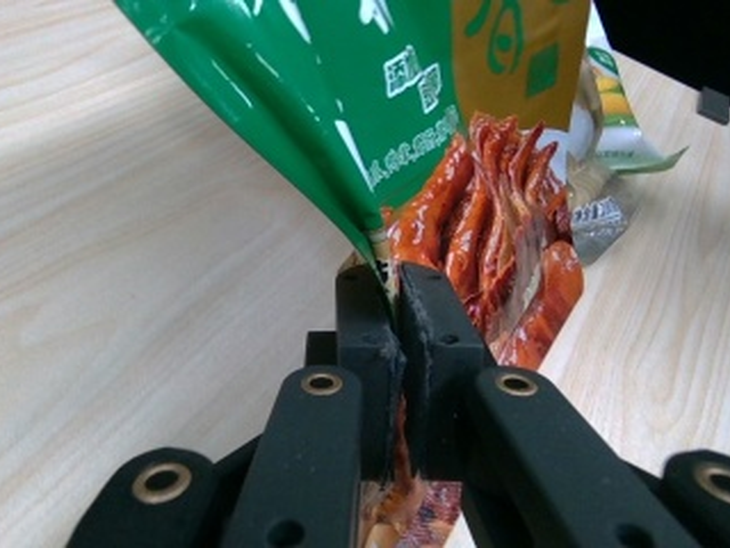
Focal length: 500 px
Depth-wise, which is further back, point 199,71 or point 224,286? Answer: Point 224,286
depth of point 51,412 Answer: 5.3 in
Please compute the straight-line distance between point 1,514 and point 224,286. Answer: 3.5 in
